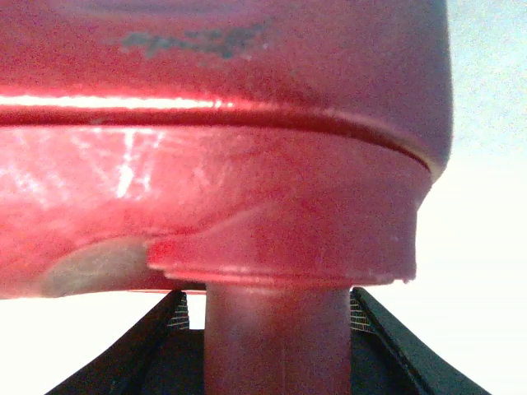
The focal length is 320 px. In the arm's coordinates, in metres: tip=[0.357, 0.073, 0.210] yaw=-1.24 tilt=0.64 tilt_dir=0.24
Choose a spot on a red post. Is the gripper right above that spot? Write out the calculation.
Red post: pixel (276, 337)
Where the gripper would land: (268, 305)
Gap right in the picture ≈ -0.002 m
Gap up in the picture ≈ 0.002 m
Picture right, in the arm's axes = (cos(yaw), sin(yaw)) = (cos(-1.24), sin(-1.24)) = (0.325, -0.946)
Picture up, in the arm's axes = (-sin(yaw), cos(yaw)) = (0.946, 0.325)
Move = gap right × picture right + gap up × picture up = -0.002 × (0.325, -0.946) + 0.002 × (0.946, 0.325) = (0.001, 0.003) m
New position = tip + move = (0.357, 0.073) + (0.001, 0.003) = (0.358, 0.076) m
Distance to move = √(0.001² + 0.003²) = 0.003 m
Lined up (within 0.02 m)? 0.003 < 0.02, so yes
